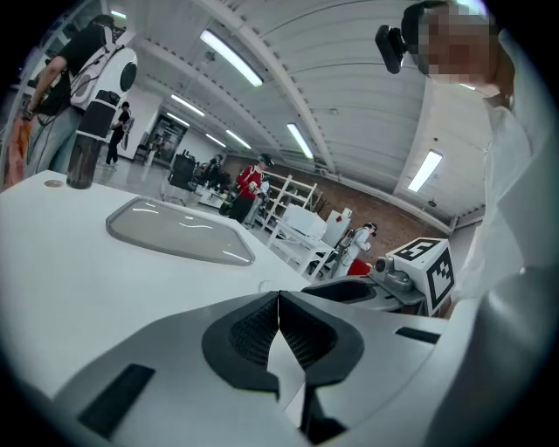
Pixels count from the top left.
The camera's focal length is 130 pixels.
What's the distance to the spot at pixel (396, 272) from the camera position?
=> 0.13 meters.
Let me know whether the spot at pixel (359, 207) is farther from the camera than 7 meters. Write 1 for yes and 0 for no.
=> 0
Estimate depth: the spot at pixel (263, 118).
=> 3.11 meters.
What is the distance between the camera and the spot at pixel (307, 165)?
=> 4.13 meters.
